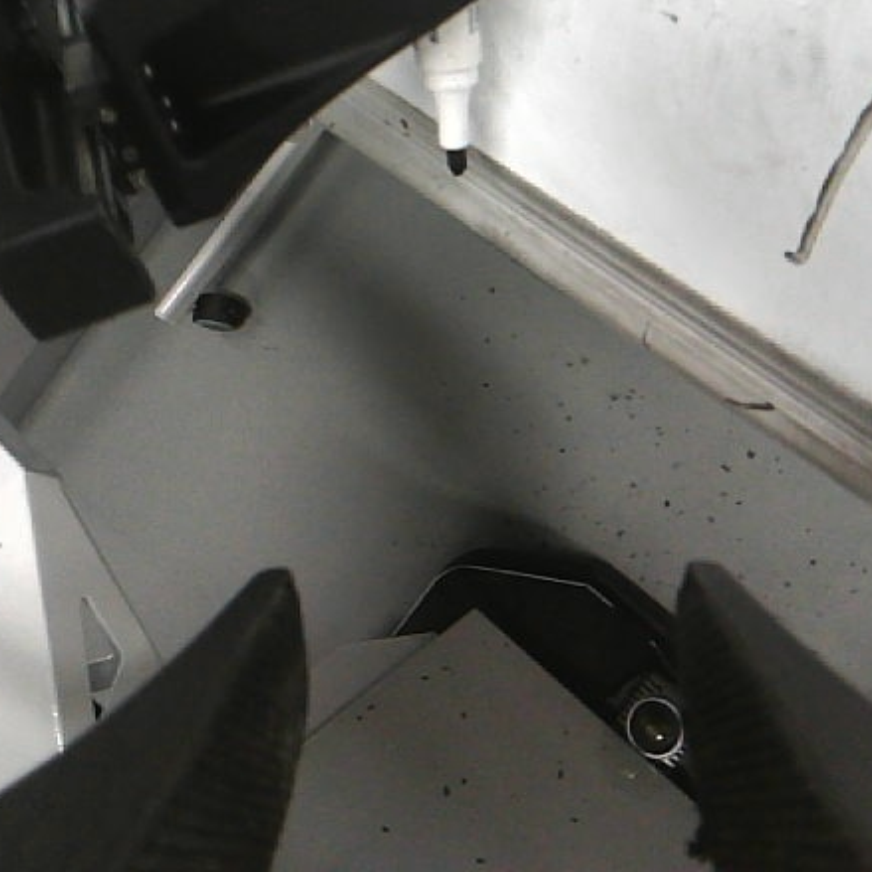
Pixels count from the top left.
To land the fingertips on the marker @ x=449, y=52, translate the gripper 1 cm to the left, 6 cm up and 12 cm forward.
